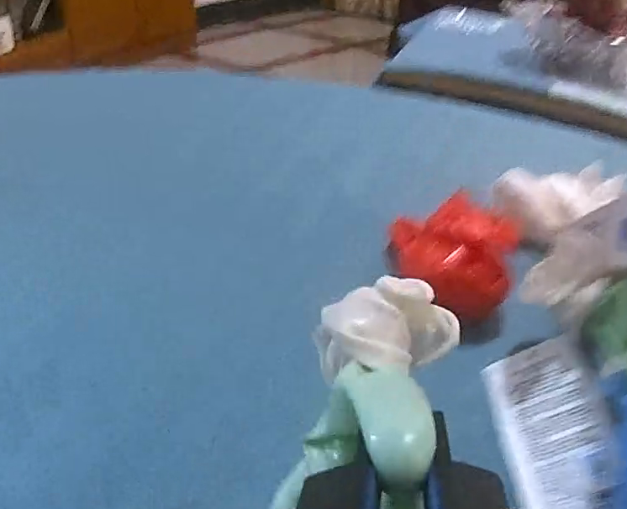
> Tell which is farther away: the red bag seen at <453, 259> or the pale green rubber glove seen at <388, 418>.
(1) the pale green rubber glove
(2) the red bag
2
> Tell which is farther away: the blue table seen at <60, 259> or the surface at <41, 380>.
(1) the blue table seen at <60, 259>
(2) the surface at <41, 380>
1
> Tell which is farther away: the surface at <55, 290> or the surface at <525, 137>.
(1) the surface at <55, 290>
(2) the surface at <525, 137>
2
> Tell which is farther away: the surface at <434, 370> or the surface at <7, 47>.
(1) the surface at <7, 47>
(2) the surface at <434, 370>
1
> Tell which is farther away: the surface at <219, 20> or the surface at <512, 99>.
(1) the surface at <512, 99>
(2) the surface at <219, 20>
2
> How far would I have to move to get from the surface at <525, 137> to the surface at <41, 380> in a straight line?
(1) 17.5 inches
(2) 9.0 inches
1
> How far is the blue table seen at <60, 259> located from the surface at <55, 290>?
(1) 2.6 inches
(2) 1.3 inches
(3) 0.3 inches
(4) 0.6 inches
2
